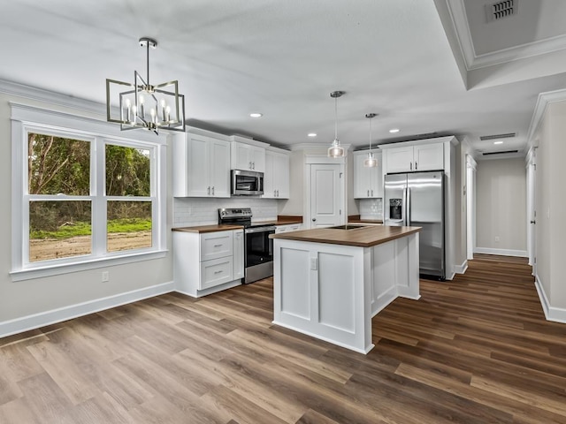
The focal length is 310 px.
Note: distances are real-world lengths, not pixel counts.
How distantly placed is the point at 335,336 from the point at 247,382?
3.00 ft

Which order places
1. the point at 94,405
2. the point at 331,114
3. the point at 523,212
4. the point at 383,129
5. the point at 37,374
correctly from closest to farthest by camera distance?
the point at 94,405, the point at 37,374, the point at 331,114, the point at 383,129, the point at 523,212

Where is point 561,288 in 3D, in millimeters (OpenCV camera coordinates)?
(2914, 801, 3197)

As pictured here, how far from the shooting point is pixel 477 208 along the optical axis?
291 inches

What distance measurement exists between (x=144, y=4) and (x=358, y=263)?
232cm

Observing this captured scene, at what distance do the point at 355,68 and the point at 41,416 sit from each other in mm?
3322

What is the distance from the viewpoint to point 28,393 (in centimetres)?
203

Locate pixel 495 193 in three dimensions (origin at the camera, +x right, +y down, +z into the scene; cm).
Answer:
(500, -43, 718)

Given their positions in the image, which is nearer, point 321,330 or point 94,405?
point 94,405

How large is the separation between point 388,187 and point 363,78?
2887 millimetres

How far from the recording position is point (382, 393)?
6.50 feet

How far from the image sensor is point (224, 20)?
1.98 metres

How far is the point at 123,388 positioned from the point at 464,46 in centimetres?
378

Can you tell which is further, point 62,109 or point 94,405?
point 62,109

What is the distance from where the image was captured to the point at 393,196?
532 centimetres

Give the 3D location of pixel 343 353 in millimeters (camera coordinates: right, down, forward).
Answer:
(498, 1167, 2510)

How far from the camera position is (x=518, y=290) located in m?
4.33

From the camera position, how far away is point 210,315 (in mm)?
3385

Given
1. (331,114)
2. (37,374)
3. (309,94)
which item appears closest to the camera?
(37,374)

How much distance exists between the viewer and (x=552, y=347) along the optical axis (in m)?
2.61

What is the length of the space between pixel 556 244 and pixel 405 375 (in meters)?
2.41

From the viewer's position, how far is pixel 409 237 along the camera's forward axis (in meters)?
3.99

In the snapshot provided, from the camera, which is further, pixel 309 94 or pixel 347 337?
pixel 309 94
